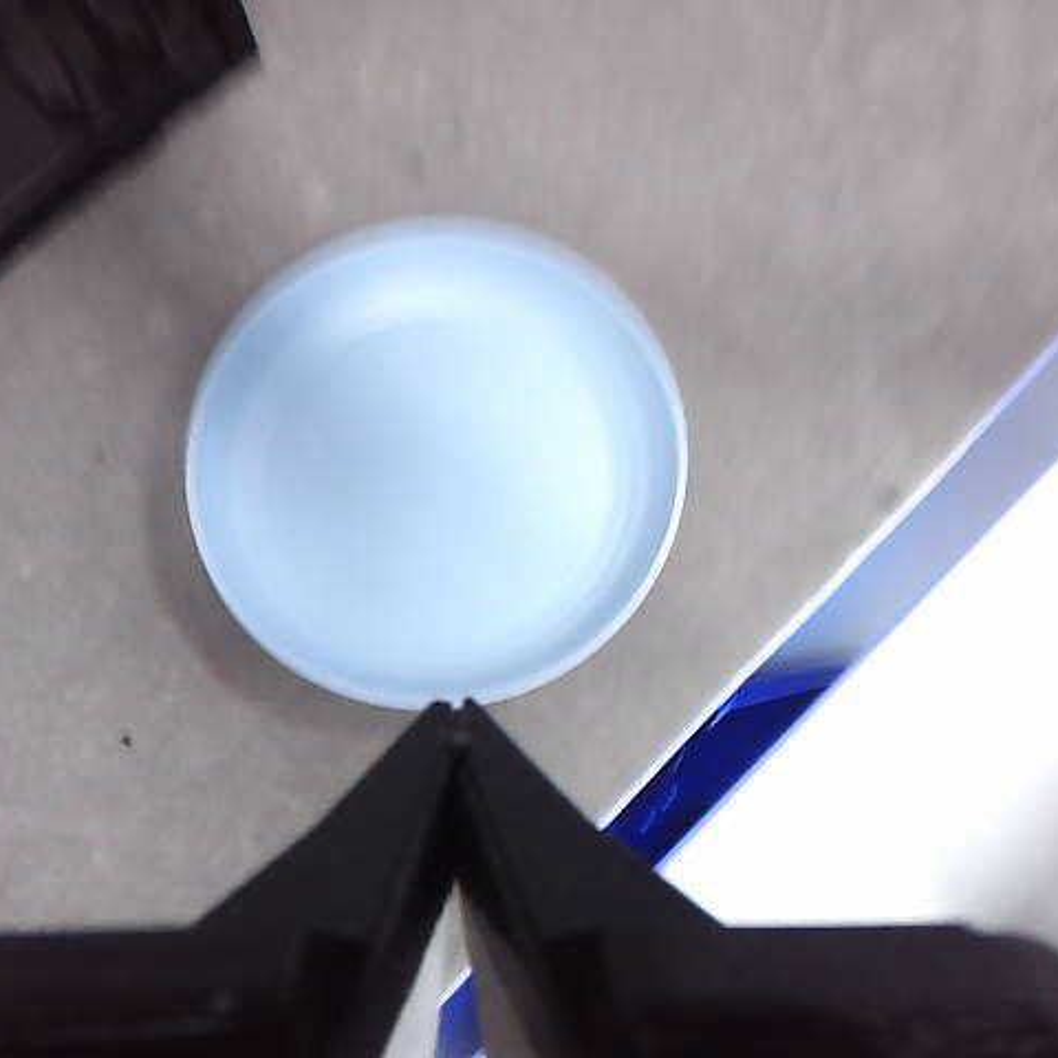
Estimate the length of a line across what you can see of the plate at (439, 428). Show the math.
Physical size ≈ 20.1 cm
Edges: (185, 477), (684, 447)
Size in pixels = √((684 − 185)² + (477 − 447)²) = 500 px
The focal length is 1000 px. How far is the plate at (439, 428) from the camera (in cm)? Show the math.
Depth = focal length × physical size / size in pixels = 1000 × 20.1 / 500 = 40.2 cm
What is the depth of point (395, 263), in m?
0.43
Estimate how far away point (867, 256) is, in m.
0.44
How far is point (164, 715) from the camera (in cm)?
40.2
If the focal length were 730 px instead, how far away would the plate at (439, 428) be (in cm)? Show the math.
Depth = focal length × physical size / size in pixels = 730 × 20.1 / 500 = 29.3 cm
